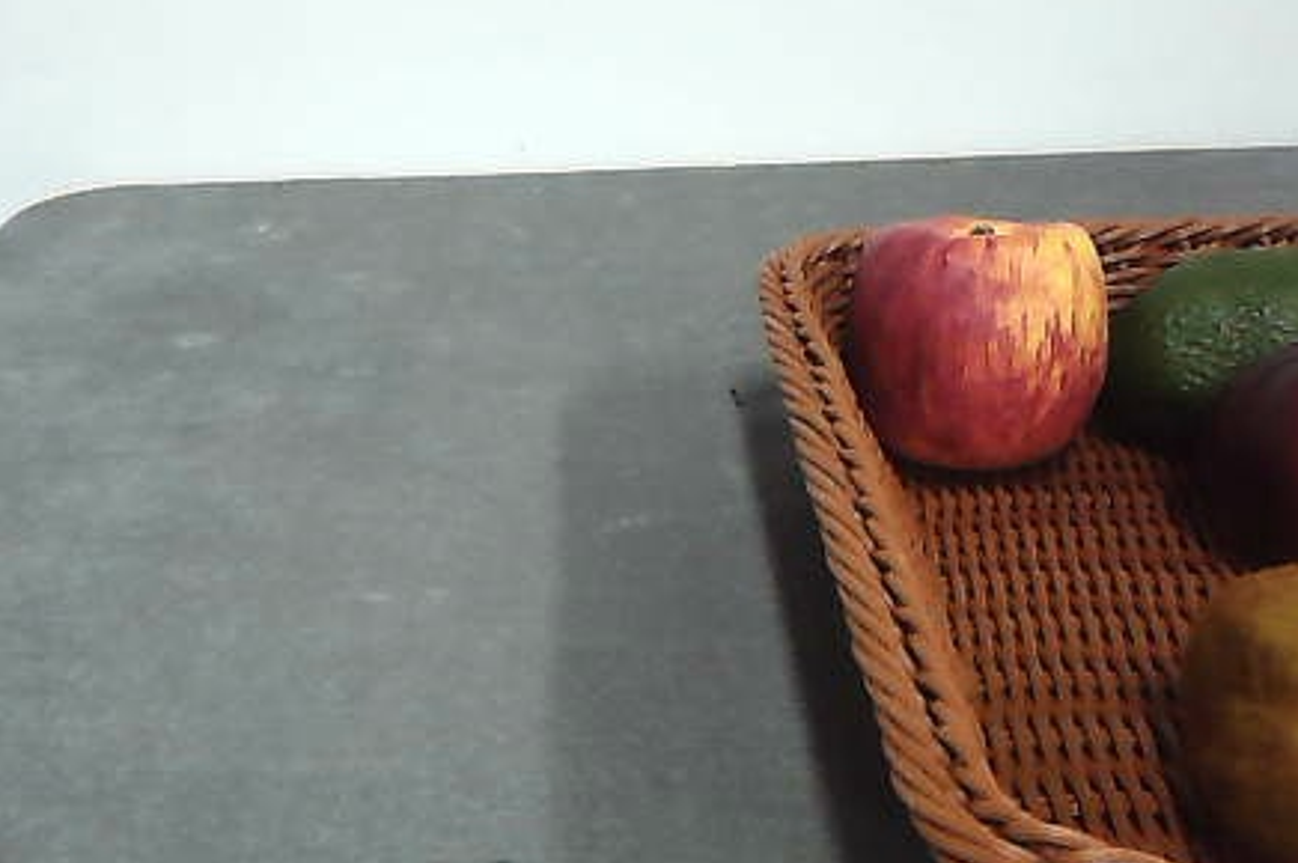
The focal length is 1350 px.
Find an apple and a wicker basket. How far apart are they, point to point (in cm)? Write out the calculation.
Apple: pixel (980, 313), depth: about 35.7 cm
Wicker basket: pixel (1022, 602), depth: about 34.1 cm
Difference across the image: about 7.6 cm
Depth difference = 35.7 - 34.1 = 1.6 cm
Total distance = sqrt(difference across the image^2 + depth difference^2) = sqrt(7.6^2 + 1.6^2) = 7.8 cm
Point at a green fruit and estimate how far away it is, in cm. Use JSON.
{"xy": [1228, 310], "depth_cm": 36.9}
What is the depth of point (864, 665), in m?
0.246
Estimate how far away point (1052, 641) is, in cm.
32.8
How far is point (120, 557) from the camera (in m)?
0.401
